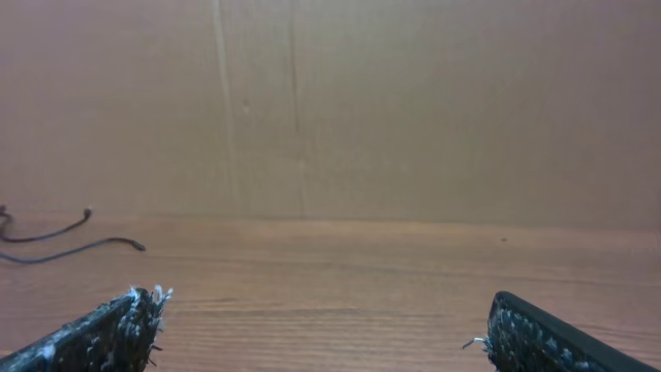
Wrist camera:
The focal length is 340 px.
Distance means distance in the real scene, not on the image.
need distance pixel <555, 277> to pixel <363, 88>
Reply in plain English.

The distance from pixel <555, 277> to pixel <363, 88> is 405 millimeters.

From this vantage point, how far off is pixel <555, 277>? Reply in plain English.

Measured from the camera, pixel <555, 277> is 449 millimeters away.

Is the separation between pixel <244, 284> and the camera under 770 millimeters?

Yes.

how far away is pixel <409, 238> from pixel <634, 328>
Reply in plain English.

Going straight from pixel <634, 328> to pixel <409, 238> covers 297 millimeters.

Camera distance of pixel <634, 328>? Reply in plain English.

Pixel <634, 328> sits 359 millimeters from the camera.

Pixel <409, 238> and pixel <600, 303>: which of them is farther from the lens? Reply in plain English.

From the camera's viewpoint, the farther of pixel <409, 238> and pixel <600, 303> is pixel <409, 238>.

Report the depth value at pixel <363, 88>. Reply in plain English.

Pixel <363, 88> sits 582 millimeters from the camera.

